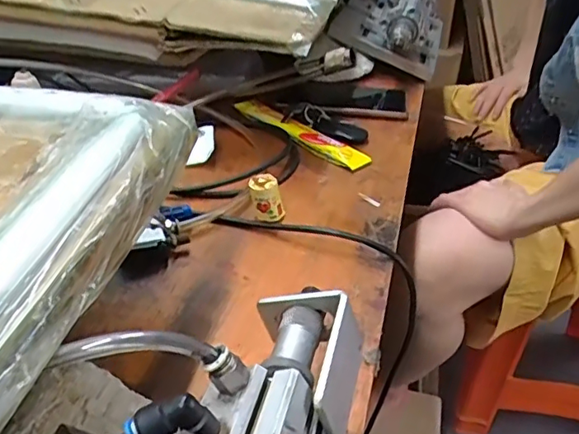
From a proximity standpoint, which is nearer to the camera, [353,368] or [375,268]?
[353,368]

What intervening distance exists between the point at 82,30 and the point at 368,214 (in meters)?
0.389

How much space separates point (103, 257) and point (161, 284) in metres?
0.180

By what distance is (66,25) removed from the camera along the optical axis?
0.635 m

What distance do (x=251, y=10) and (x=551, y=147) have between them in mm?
496

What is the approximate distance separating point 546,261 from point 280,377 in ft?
1.718

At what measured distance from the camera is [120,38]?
0.632 meters

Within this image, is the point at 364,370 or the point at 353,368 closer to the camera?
the point at 353,368

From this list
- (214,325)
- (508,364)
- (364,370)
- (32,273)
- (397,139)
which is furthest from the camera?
(508,364)

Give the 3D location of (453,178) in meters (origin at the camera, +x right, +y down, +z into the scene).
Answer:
(0.282, -0.066, 0.972)

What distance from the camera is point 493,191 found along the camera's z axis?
0.676 meters

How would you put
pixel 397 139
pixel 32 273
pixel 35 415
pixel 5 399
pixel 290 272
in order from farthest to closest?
1. pixel 397 139
2. pixel 290 272
3. pixel 35 415
4. pixel 32 273
5. pixel 5 399

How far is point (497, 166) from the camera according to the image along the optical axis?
1021 millimetres

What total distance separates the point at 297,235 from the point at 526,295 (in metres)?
0.373

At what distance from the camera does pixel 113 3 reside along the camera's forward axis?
24.17 inches

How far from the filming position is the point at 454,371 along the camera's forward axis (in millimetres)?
1100

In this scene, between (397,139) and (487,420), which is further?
(487,420)

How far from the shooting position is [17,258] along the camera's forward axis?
0.235 meters

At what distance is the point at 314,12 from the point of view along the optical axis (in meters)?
0.623

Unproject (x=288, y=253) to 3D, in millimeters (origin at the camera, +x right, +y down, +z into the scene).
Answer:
(-1, 31, 476)

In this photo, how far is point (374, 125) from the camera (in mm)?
687

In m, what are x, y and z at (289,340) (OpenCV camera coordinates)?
(0.000, 0.066, 0.302)

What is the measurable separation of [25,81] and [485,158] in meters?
0.751
